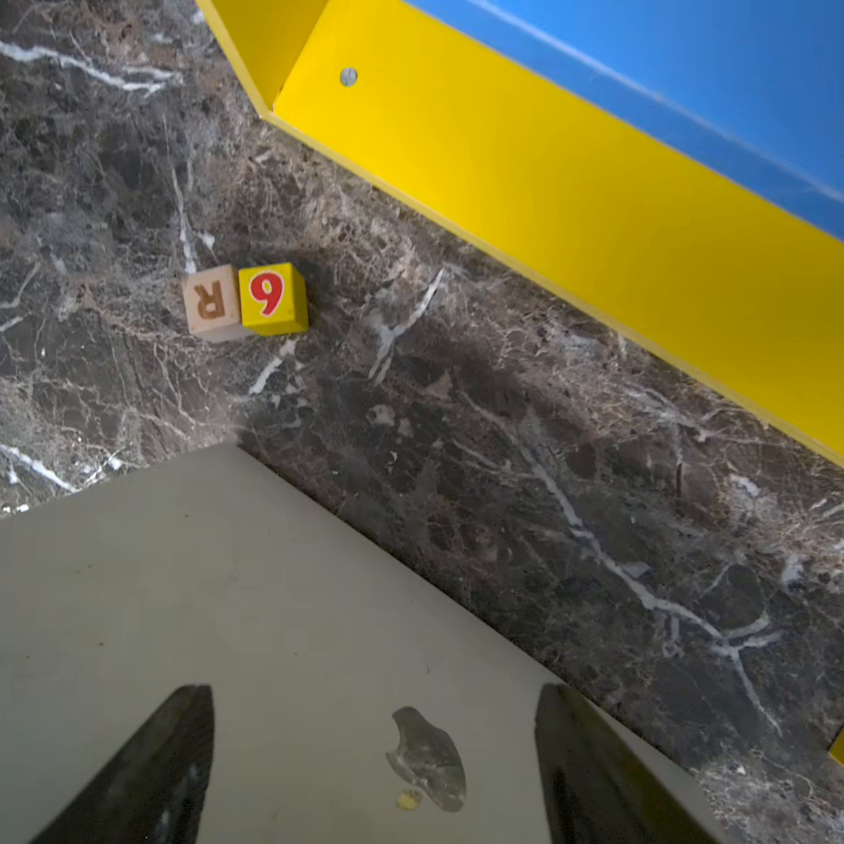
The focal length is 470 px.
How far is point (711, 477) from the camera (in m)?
0.25
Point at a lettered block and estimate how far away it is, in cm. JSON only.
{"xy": [273, 303], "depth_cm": 24.8}
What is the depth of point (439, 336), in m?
0.27
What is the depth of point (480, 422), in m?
0.26
